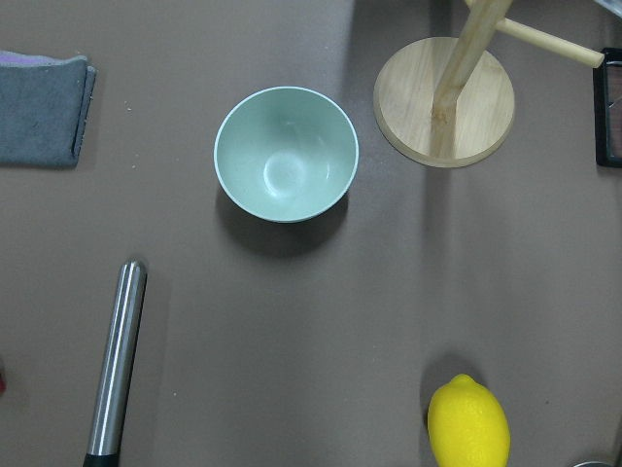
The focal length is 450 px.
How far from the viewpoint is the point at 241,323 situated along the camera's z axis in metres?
0.43

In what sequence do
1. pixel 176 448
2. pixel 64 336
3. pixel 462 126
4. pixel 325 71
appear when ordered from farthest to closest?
pixel 325 71 → pixel 462 126 → pixel 64 336 → pixel 176 448

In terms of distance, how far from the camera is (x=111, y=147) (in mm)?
480

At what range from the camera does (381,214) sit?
0.46m

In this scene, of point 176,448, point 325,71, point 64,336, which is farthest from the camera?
point 325,71

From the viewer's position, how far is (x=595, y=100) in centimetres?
48.3

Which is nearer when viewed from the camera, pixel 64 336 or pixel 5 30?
pixel 64 336

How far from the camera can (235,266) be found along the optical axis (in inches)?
17.59

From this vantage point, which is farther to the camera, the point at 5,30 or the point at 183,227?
the point at 5,30

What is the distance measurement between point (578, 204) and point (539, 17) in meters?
0.22

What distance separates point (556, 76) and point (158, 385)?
523 millimetres

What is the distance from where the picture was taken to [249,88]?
49.4 centimetres

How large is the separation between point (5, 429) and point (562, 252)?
1.828 feet

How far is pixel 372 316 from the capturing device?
43.3cm

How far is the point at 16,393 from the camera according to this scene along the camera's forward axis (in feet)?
1.38

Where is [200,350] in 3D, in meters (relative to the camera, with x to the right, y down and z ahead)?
(-0.106, 0.113, 0.427)

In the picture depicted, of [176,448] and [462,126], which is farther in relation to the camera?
[462,126]

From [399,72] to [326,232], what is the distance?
192 mm

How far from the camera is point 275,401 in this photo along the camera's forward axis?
0.41m

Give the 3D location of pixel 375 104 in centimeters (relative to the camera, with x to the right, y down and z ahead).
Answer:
(6.8, -13.6, 48.1)

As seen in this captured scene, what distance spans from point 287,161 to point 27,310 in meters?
0.30

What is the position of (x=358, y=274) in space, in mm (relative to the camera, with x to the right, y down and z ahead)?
(45, 42, 443)

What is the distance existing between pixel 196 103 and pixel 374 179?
0.21 metres
